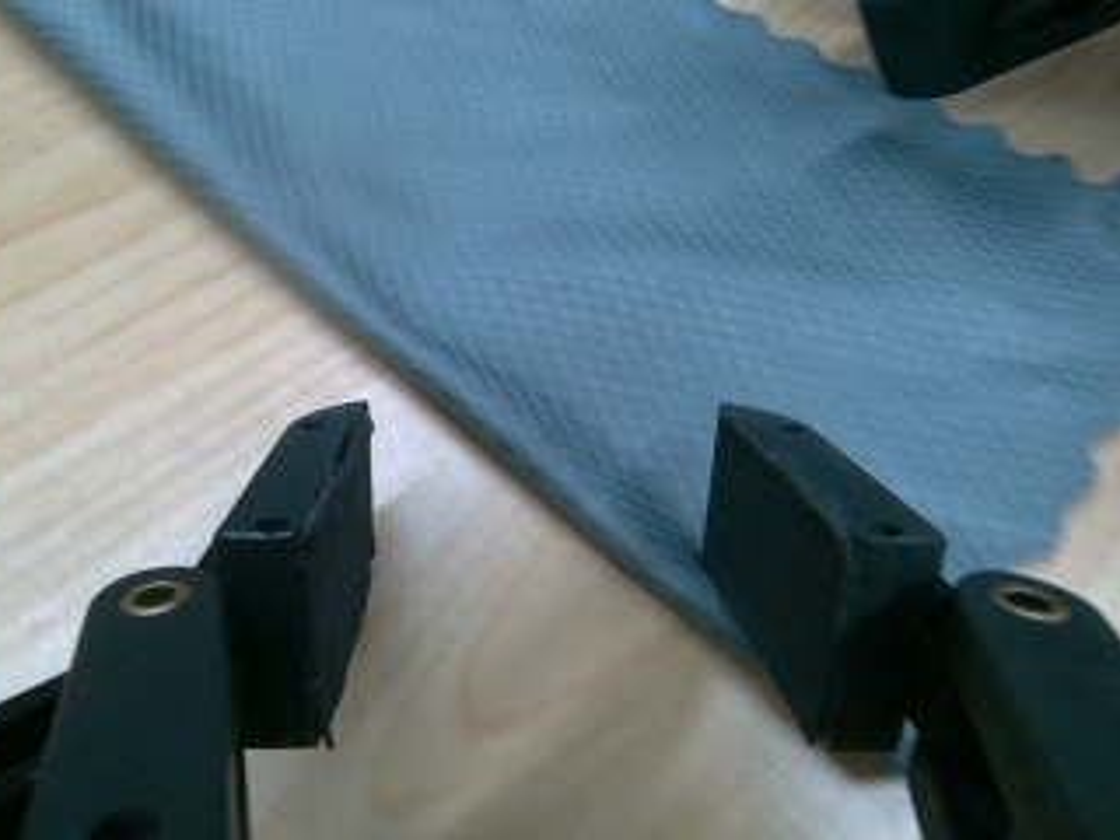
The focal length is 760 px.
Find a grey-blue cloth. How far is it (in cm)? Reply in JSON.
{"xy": [624, 215], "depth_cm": 13.7}
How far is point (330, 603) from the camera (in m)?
0.074
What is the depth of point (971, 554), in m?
0.108
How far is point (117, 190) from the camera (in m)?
0.140
